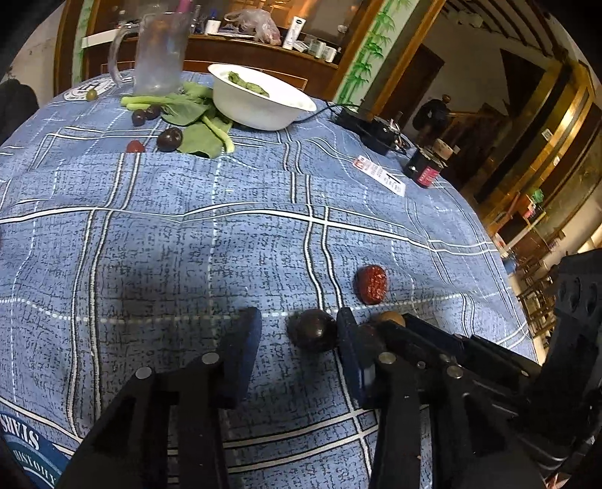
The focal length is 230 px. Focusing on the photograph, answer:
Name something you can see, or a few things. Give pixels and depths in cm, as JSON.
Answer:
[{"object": "wrinkled red jujube", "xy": [371, 283], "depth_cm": 15.4}, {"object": "woven plaid tablecloth", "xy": [187, 233], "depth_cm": 11.9}, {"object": "smooth dark plum", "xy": [314, 330], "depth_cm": 11.8}]

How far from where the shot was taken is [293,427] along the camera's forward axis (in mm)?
94

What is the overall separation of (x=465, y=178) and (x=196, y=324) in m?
2.679

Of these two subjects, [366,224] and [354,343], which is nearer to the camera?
[354,343]

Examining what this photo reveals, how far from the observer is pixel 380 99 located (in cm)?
89.8

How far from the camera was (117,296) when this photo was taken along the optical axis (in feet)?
0.309

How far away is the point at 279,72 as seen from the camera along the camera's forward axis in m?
0.725

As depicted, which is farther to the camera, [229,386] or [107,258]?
[107,258]

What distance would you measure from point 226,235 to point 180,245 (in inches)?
1.11

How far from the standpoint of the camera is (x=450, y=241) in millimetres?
276

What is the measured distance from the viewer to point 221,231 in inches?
5.09

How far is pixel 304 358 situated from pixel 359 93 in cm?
127.2

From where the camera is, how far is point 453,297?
0.188 meters

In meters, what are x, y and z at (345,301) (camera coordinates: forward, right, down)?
(0.154, 0.031, 0.033)

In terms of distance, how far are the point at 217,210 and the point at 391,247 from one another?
0.505 ft

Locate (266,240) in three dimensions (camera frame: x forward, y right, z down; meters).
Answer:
(0.151, -0.022, -0.009)

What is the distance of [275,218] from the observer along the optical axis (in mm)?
154

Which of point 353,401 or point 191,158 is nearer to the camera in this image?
point 353,401
